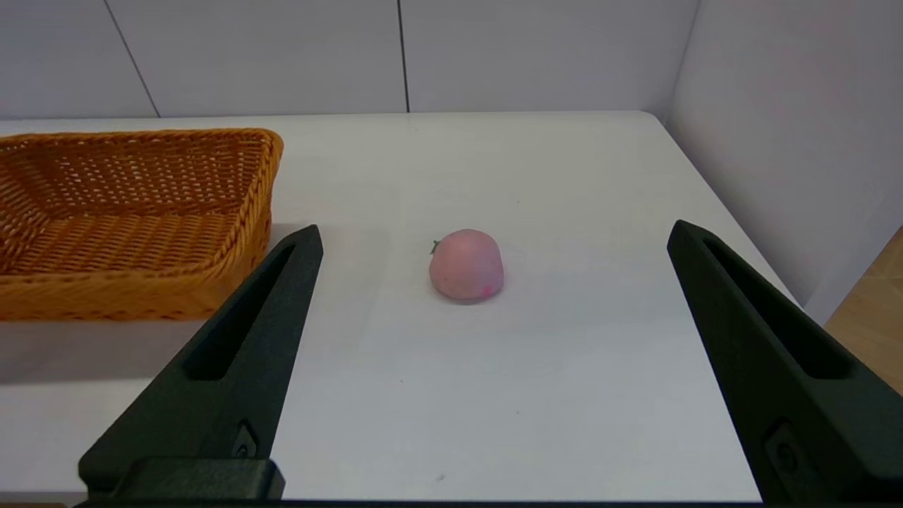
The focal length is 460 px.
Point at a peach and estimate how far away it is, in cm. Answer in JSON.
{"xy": [465, 264], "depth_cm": 33.9}
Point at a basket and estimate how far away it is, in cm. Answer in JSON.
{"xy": [135, 212], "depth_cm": 45.1}
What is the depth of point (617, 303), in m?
0.357
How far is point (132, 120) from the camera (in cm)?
69.2
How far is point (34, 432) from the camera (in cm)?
28.4
